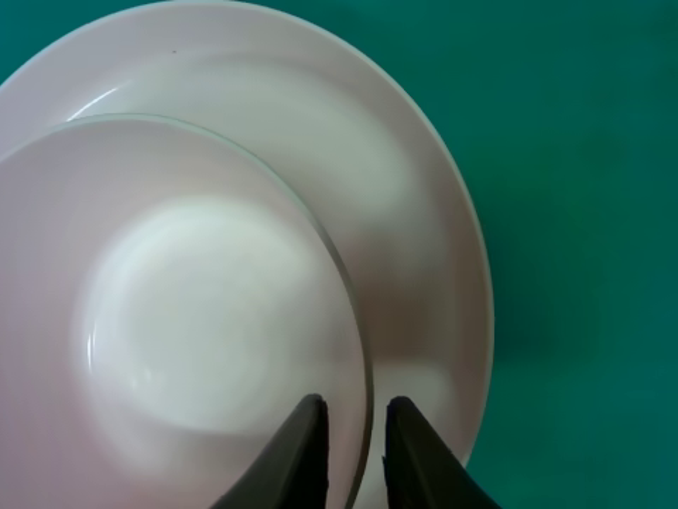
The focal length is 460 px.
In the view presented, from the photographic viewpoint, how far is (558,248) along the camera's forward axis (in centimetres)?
13.1

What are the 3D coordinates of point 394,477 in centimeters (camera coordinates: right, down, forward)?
(1.0, 4.1, 8.4)

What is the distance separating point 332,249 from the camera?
0.13 m

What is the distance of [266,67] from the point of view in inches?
5.49

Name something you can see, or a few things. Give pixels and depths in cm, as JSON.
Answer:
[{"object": "pinkish bowl", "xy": [189, 325], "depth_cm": 14.5}]

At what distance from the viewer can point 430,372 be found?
126 millimetres

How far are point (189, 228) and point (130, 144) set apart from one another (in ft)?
0.10

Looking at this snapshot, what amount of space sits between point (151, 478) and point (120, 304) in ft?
0.18

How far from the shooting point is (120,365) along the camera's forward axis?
0.15 meters

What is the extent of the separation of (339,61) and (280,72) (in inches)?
0.80

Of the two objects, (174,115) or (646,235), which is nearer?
(646,235)

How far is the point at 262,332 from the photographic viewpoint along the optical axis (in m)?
0.14

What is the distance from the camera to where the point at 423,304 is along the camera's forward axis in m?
0.13

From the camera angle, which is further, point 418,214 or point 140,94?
point 140,94

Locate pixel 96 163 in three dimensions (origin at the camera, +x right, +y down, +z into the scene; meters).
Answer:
(-0.065, -0.025, 0.125)

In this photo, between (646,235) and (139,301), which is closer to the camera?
(646,235)

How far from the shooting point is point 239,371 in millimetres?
141

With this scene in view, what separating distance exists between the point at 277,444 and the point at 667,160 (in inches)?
5.08
